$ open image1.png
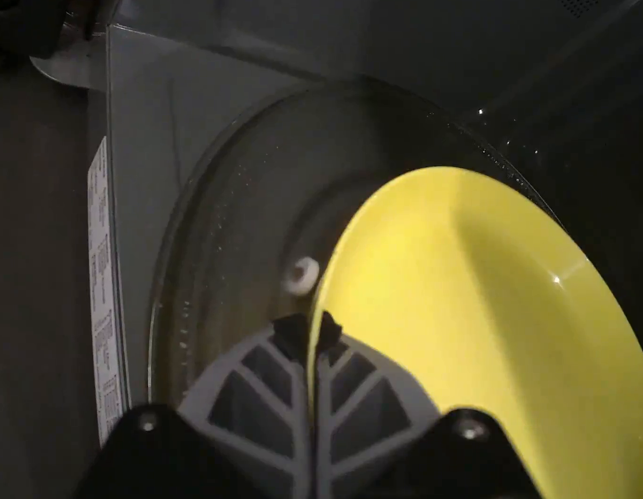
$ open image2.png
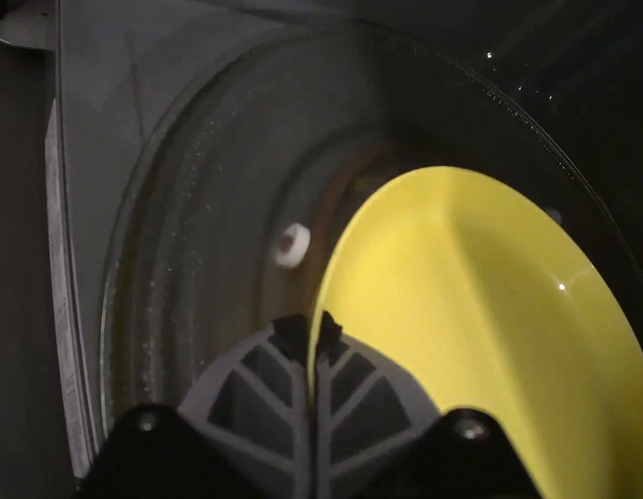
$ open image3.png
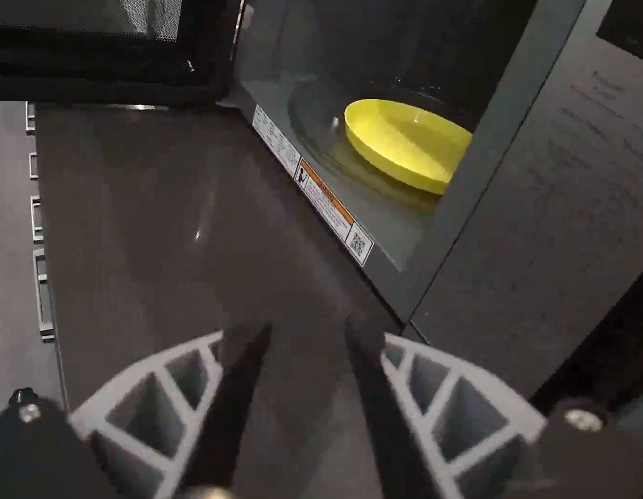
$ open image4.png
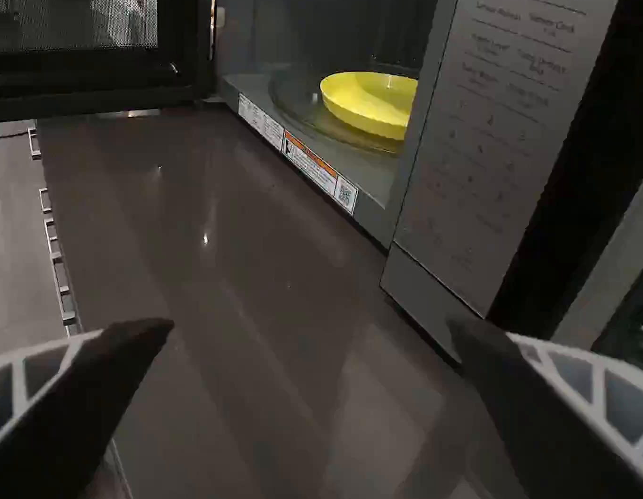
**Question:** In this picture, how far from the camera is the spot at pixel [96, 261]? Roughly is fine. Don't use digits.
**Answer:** three hundred forty-six millimetres

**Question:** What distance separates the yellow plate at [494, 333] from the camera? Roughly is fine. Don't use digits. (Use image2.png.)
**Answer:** one hundred ninety-six millimetres

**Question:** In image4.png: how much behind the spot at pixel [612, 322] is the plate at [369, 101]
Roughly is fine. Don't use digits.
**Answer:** three hundred seven millimetres

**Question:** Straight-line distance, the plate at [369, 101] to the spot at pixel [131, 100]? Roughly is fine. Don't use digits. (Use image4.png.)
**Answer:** two hundred ninety-seven millimetres

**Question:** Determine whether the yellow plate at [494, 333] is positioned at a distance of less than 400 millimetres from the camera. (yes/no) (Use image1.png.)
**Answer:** yes

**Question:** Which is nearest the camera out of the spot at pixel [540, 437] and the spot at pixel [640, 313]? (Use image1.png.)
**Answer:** the spot at pixel [540, 437]

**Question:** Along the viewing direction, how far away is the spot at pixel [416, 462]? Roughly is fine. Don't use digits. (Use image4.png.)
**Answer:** two hundred fifty-eight millimetres

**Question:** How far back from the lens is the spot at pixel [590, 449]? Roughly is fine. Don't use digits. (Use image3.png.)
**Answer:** sixty-eight millimetres

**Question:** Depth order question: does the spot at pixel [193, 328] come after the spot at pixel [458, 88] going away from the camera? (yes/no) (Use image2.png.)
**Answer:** no

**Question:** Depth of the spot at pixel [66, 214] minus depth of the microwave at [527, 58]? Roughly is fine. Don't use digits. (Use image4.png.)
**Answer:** one hundred eighty millimetres

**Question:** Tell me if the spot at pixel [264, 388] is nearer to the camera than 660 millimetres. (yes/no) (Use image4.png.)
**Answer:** yes

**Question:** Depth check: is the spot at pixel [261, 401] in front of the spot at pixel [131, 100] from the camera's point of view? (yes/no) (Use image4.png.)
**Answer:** yes

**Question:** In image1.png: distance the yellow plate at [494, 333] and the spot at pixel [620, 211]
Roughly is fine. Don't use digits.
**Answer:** two hundred six millimetres

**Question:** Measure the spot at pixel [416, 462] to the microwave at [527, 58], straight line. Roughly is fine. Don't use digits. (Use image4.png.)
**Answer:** two hundred twenty millimetres

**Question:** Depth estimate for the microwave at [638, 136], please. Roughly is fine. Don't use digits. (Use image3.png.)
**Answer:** one hundred seventy-three millimetres

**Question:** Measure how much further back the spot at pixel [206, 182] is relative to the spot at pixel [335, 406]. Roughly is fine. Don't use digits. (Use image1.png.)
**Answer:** seventy-two millimetres

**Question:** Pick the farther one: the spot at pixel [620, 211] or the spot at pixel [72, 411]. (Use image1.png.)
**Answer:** the spot at pixel [620, 211]

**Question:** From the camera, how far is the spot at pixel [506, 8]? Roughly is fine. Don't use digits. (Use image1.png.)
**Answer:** two hundred forty-four millimetres

